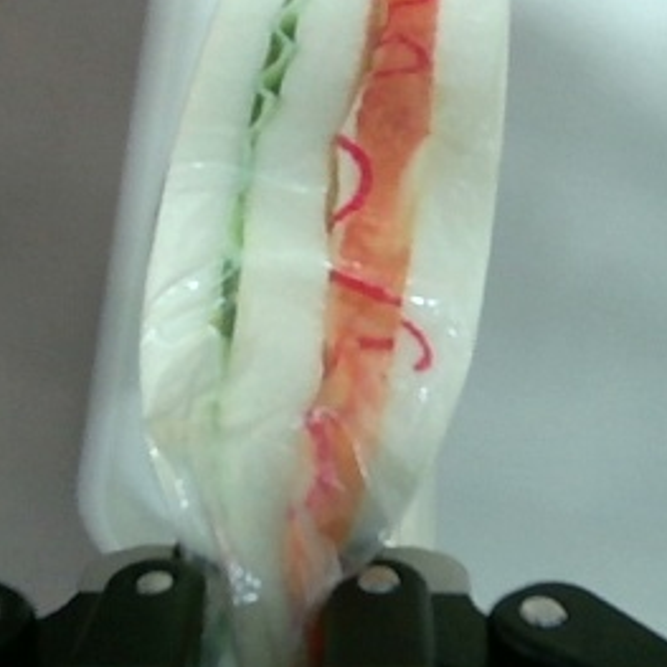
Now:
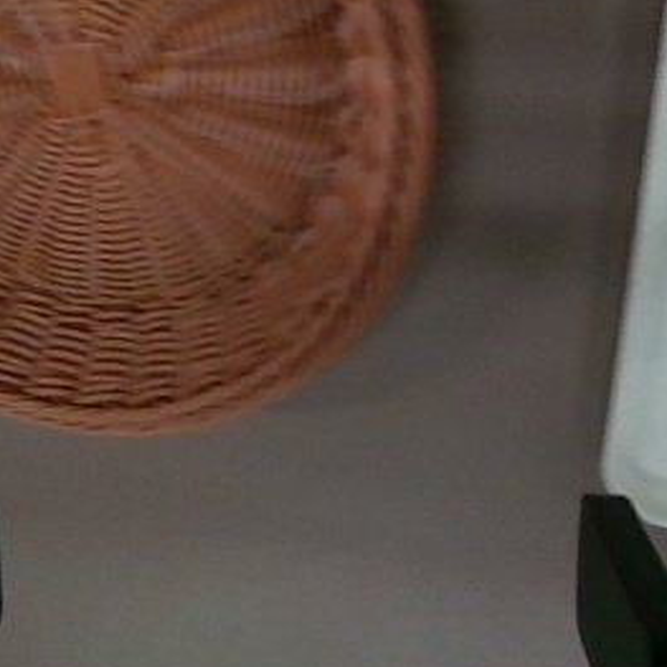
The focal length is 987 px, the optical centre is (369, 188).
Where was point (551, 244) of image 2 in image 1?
[35, 175]
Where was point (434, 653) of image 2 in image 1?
out of view
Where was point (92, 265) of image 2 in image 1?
out of view
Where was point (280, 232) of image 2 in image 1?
out of view
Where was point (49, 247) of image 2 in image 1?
out of view
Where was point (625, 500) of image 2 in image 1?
on the gripper
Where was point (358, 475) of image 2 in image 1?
out of view
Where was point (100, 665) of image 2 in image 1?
out of view
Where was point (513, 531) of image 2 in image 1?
out of view
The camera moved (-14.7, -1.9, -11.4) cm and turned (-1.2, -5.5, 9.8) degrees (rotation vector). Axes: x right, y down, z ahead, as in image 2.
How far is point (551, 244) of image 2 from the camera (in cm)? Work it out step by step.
Match in image 1: (35, 175)
Lens distortion: small
With the camera's turn undone = (35, 175) rotated by (1.2, 5.5, -9.8) degrees = (138, 203)
Disparity in x = 138 − 551 = -413 px
Pixels from centre = 138 − 369 = -231 px
Depth = (focal length × move right − pixels from centre × move ahead) ÷ disparity = (987 × (-14.7) − (-231) × (-11.4)) ÷ (-413) = (-14508.9 − 2633.4) ÷ (-413) = -17142.3 ÷ (-413) = 41.5 cm
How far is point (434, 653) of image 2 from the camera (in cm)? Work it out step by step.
Match in image 1: out of view, so can't triangulate
Depth ≈ 50.5 cm
